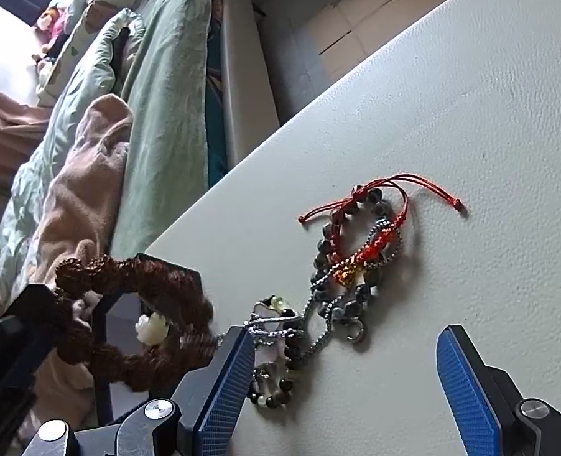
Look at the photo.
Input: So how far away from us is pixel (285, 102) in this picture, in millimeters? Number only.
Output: 1125
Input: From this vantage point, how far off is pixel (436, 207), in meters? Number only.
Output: 0.182
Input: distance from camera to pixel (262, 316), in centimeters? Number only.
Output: 24.2
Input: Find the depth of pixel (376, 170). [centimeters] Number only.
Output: 21.8
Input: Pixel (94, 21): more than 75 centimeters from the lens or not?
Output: yes
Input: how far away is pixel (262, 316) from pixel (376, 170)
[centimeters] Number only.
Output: 11.6
